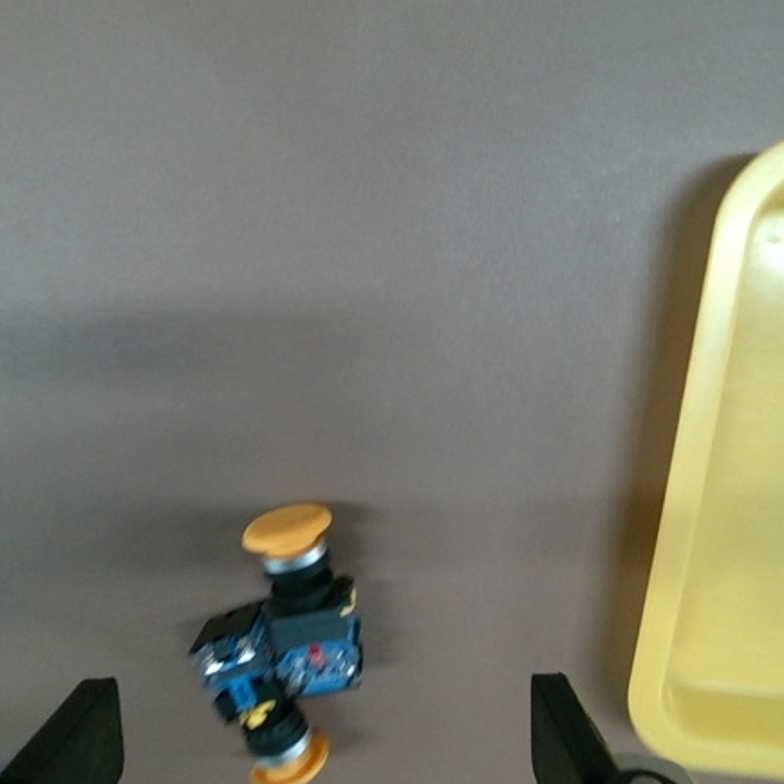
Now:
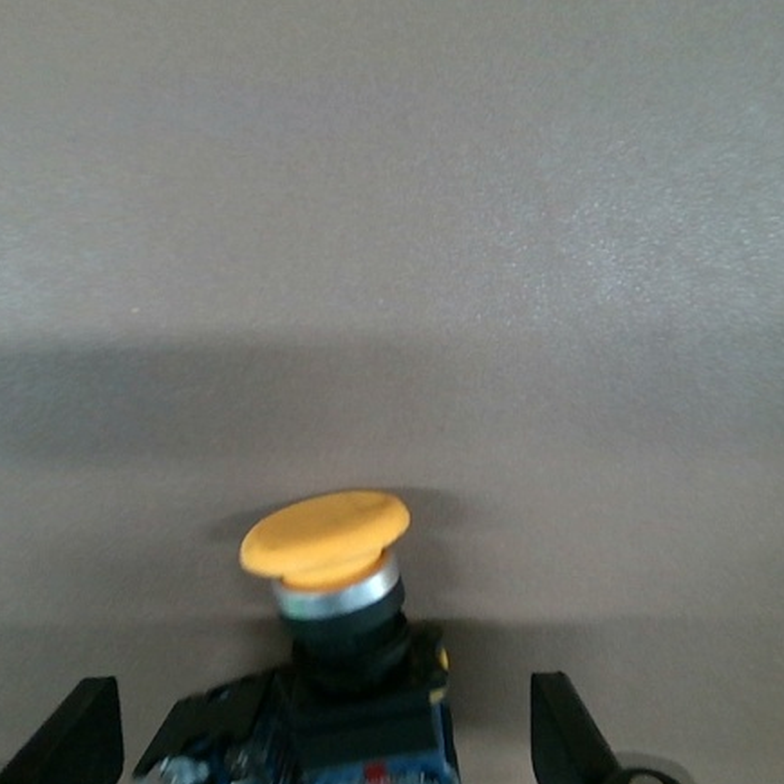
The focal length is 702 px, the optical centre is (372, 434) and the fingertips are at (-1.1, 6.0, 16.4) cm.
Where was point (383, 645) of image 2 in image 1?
[318, 585]
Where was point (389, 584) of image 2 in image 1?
[321, 553]
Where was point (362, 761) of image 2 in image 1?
[308, 644]
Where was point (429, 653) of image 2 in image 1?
[343, 590]
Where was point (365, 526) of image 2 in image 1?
[308, 524]
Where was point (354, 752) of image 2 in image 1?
[304, 640]
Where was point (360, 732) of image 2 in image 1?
[307, 630]
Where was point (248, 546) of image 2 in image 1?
[246, 536]
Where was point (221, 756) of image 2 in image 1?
[234, 644]
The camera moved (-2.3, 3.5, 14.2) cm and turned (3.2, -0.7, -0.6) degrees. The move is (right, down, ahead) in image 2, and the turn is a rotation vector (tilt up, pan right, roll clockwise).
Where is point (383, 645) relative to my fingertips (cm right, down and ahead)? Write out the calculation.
Match in image 1: (318, 585)
Lens distortion: small
With the camera's turn undone = (318, 585) rotated by (-3.2, 0.7, 0.6) degrees = (324, 626)
Shift in x = 324 − 383 = -59 px
Pixels from centre = 324 − 372 = -48 px
Depth = (focal length × move right − pixels from centre × move ahead) ÷ shift = (702 × (-2.3) − (-48) × 14.2) ÷ (-59) = (-1614.6 − (-681.6)) ÷ (-59) = -933 ÷ (-59) = 15.8 cm
Right of the camera = (x − centre x) × depth ÷ focal length = (383 − 372) × 15.8 ÷ 702 = 0.2 cm
Down from the camera = (y − centre y) × depth ÷ focal length = (645 − 434) × 15.8 ÷ 702 = 4.7 cm
From the fingertips = (right, down, depth) − fingertips = (0.2, 4.7, 15.8) − (-1.1, 6.0, 16.4) = (1.3, -1.3, -0.6) cm
Between the fingers? maybe
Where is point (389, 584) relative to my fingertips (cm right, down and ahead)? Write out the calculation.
Match in image 1: (321, 553)
Lens distortion: small
With the camera's turn undone = (321, 553) rotated by (-3.2, 0.7, 0.6) degrees = (328, 593)
Shift in x = 328 − 389 = -61 px
Pixels from centre = 328 − 372 = -44 px
Depth = (focal length × move right − pixels from centre × move ahead) ÷ shift = (702 × (-2.3) − (-44) × 14.2) ÷ (-61) = (-1614.6 − (-624.8)) ÷ (-61) = -989.8 ÷ (-61) = 16.2 cm
Right of the camera = (x − centre x) × depth ÷ focal length = (389 − 372) × 16.2 ÷ 702 = 0.4 cm
Down from the camera = (y − centre y) × depth ÷ focal length = (584 − 434) × 16.2 ÷ 702 = 3.5 cm
From the fingertips = (right, down, depth) − fingertips = (0.4, 3.5, 16.2) − (-1.1, 6.0, 16.4) = (1.5, -2.5, -0.2) cm
Between the fingers? no
